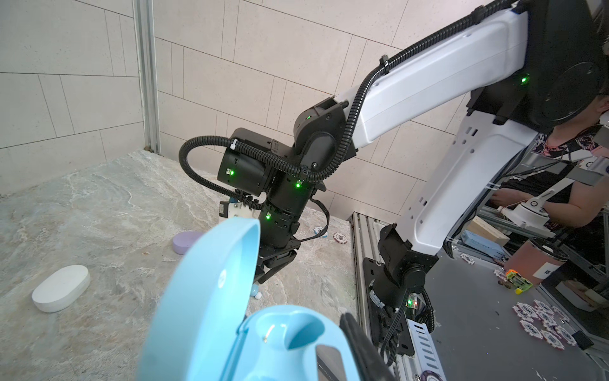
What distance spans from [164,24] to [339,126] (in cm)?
65.3

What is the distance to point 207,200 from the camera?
56.1 cm

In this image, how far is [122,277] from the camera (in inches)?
13.52

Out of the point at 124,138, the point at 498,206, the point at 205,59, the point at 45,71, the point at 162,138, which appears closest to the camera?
the point at 45,71

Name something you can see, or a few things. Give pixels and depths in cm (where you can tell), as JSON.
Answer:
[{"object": "shut white case", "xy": [61, 288], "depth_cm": 28.4}, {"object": "lilac case", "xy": [186, 240]}, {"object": "empty socket", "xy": [297, 329]}]

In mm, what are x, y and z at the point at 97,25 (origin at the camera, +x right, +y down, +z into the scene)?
(-456, -388, 496)

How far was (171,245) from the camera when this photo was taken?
0.42 meters

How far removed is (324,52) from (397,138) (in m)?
0.29

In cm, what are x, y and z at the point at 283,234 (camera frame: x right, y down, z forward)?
(-1.6, 4.3, 30.5)

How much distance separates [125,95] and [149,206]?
355mm

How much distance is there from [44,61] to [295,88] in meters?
0.53

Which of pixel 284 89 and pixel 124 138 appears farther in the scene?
pixel 124 138

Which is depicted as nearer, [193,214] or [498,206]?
[193,214]

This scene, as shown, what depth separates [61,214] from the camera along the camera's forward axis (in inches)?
16.13

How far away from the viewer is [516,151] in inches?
10.14

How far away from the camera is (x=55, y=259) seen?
0.34 metres

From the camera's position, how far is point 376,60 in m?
0.53

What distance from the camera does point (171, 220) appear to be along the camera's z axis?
1.554ft
